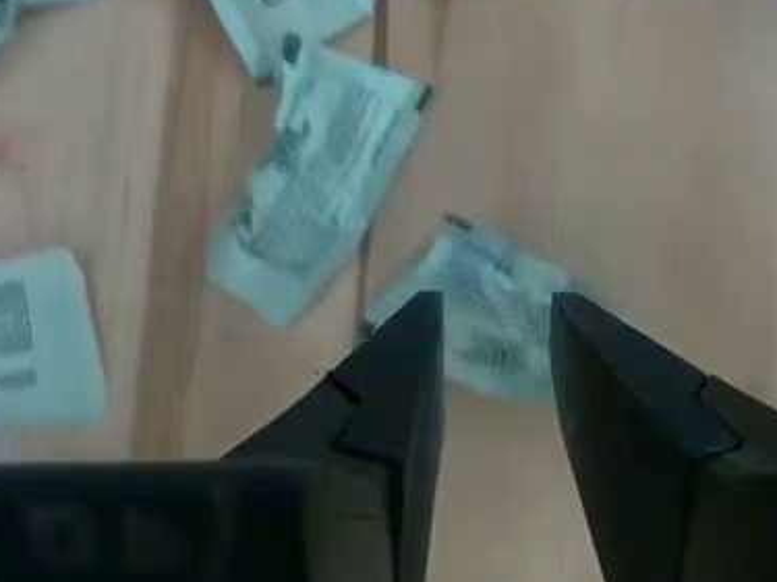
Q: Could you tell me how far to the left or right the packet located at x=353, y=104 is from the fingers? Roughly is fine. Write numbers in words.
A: Left three centimetres
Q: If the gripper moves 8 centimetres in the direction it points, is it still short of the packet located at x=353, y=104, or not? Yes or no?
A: No
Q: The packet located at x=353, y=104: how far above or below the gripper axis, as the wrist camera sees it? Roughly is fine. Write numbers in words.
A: Up three centimetres
